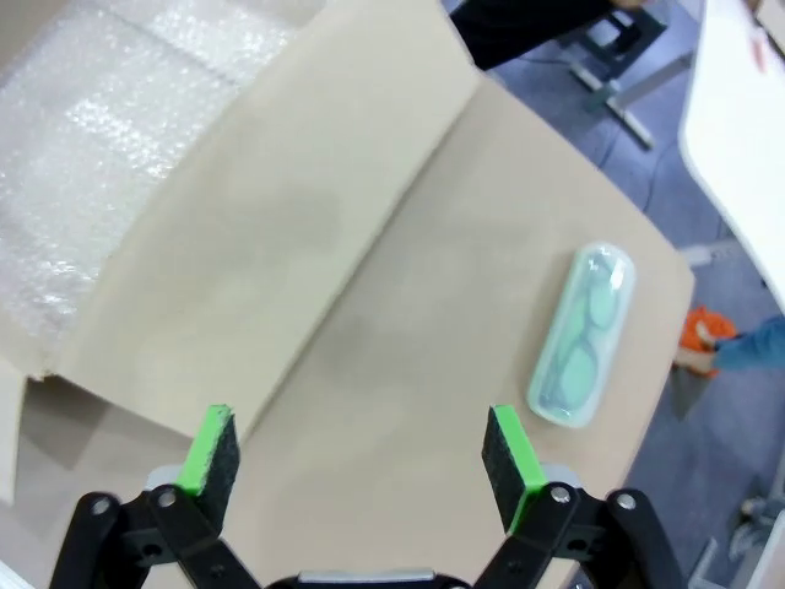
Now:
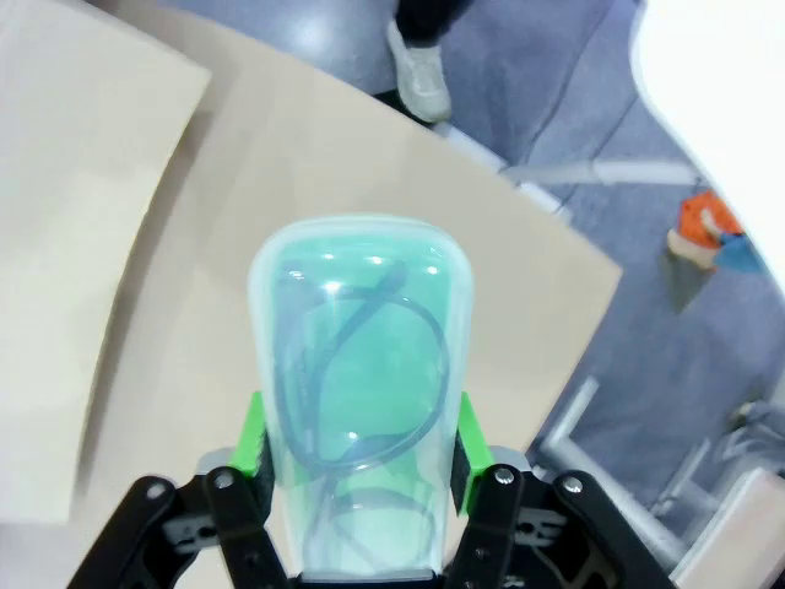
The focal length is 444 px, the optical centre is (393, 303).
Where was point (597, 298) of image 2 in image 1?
[683, 293]
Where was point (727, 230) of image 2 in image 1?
[723, 335]
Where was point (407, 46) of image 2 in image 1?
hidden
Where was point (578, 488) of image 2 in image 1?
on the gripper
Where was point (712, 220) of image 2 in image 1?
[706, 331]
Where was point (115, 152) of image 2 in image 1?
[422, 95]
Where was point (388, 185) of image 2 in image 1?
[563, 186]
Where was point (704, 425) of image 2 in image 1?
[710, 526]
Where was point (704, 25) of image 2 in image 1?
[716, 118]
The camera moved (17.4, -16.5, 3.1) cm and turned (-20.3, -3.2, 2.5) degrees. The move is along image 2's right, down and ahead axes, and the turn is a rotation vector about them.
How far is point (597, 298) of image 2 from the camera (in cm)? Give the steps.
In image 1: (683, 293)
Lens distortion: too large to triangulate
Depth by eye ≈ 34.2 cm
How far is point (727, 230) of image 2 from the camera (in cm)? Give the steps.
In image 1: (723, 335)
Lens distortion: too large to triangulate
Depth by eye ≈ 130.0 cm
